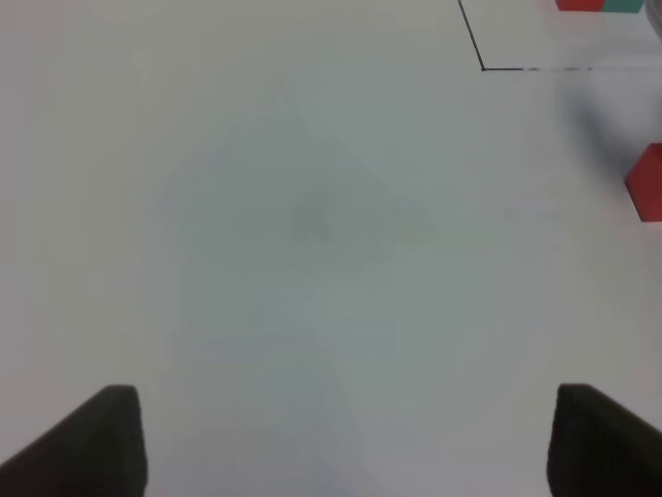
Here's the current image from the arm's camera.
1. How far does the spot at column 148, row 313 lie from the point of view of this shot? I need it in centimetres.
About 38 centimetres.
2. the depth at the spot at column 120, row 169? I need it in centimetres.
About 44 centimetres.
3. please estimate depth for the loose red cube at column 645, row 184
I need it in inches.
About 17 inches.
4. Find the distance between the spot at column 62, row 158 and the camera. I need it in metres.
About 0.44 metres.
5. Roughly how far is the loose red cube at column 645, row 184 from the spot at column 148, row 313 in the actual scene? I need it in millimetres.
About 344 millimetres.
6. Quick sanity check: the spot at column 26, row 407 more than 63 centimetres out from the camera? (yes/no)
No.
